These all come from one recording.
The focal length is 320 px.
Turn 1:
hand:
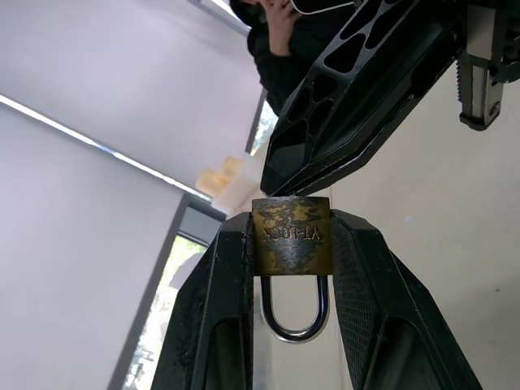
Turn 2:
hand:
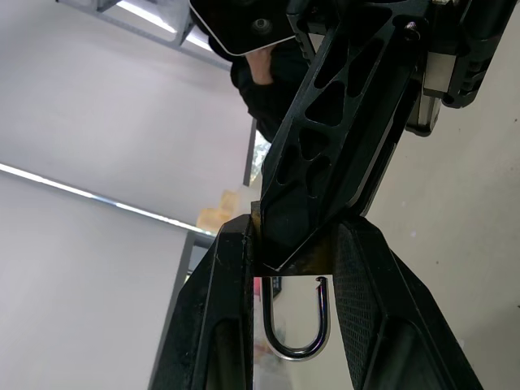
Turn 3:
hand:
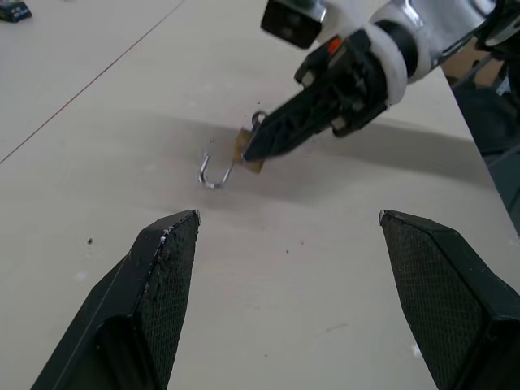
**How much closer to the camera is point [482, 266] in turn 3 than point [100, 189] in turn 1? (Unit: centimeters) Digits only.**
75.0

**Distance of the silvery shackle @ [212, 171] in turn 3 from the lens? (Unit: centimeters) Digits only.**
21.9

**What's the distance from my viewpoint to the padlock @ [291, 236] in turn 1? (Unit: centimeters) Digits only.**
9.5

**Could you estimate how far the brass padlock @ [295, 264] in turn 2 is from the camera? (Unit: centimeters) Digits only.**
9.0

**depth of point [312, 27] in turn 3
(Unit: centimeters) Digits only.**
18.0

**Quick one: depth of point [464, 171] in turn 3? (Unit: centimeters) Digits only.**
26.7

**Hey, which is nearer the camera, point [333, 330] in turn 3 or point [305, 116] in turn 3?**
point [333, 330] in turn 3

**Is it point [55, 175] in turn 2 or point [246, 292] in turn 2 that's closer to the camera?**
point [246, 292] in turn 2

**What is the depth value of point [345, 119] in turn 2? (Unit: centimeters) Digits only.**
8.9

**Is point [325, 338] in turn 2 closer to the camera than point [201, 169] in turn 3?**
Yes.

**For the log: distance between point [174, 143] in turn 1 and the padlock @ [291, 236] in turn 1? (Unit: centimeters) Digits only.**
96.5

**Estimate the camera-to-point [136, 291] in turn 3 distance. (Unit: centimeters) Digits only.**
6.1

